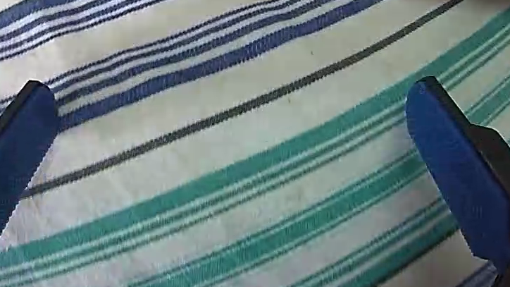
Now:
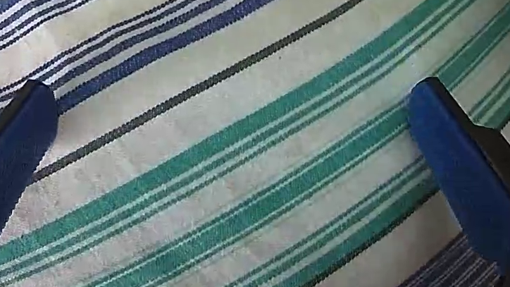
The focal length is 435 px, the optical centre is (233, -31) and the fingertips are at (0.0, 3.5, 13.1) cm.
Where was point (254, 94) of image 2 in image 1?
[260, 134]
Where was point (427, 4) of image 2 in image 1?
[443, 59]
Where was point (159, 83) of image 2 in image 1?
[164, 113]
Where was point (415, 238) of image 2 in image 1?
out of view
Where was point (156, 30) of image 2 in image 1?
[166, 60]
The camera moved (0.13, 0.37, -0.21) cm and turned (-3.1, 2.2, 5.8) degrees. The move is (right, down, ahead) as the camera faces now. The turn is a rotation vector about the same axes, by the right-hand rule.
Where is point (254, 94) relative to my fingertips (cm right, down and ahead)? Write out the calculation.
In image 1: (260, 134)
Lens distortion: too large to triangulate
Estimated depth ≈ 11.5 cm
Right of the camera = (x - centre x) * depth / focal length = (254 - 233) * 11.5 / 435 = 0.6 cm
Down from the camera = (y - centre y) * depth / focal length = (94 - (-31)) * 11.5 / 435 = 3.3 cm
Offset = (right, down, depth) - fingertips = (0.6, 3.3, 11.5) - (0.0, 3.5, 13.1) = (0.6, -0.2, -1.6) cm
Between the fingers? yes
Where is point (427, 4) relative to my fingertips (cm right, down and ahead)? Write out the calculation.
In image 1: (443, 59)
Lens distortion: too large to triangulate
Estimated depth ≈ 13.0 cm
Right of the camera ≈ 6.3 cm
Down from the camera ≈ 1.1 cm
Offset = (right, down, depth) - fingertips = (6.3, 1.1, 13.0) - (0.0, 3.5, 13.1) = (6.3, -2.4, -0.1) cm
Between the fingers? no
